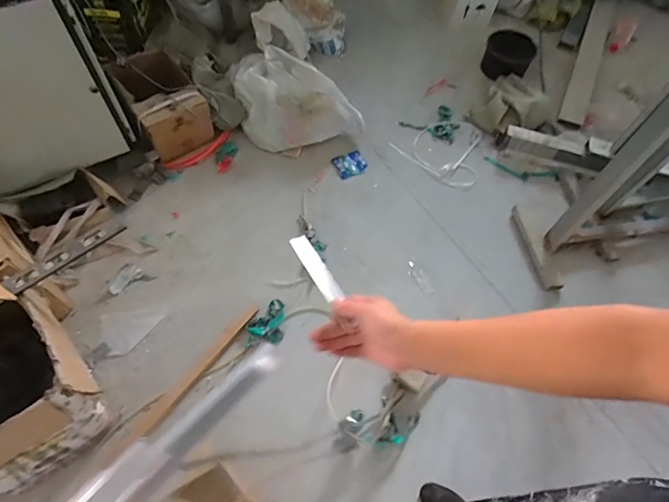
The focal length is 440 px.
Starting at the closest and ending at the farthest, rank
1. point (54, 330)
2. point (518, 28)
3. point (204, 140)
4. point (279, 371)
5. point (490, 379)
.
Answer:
point (490, 379) → point (54, 330) → point (279, 371) → point (204, 140) → point (518, 28)

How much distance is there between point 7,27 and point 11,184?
1.665ft

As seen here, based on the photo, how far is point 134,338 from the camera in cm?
138.0

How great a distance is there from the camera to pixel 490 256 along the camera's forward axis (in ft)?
5.27

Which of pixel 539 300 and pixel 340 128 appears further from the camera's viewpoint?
pixel 340 128

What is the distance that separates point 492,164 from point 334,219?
730mm

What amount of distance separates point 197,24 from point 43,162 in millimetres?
1009

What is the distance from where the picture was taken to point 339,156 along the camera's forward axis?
182.3 cm

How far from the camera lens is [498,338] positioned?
45.1 cm

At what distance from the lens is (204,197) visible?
5.573 ft

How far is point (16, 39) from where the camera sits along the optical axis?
3.816 feet

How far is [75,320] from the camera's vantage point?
1391 millimetres

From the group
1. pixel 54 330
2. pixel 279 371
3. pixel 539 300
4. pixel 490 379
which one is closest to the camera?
pixel 490 379

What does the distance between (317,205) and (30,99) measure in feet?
3.15

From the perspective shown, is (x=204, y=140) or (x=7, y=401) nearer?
(x=7, y=401)

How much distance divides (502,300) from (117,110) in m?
1.48

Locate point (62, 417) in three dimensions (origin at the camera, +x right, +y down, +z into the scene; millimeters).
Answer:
(-631, 387, 1010)

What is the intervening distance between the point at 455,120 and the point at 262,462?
156.6cm

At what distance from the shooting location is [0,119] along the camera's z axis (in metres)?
1.29

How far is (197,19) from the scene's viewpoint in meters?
2.03

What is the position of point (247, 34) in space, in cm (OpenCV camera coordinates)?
(-42.0, -104.2, 209.8)

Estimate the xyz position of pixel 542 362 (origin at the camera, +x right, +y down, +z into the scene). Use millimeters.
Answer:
(203, 109, 426)

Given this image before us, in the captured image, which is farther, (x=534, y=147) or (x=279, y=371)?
(x=534, y=147)
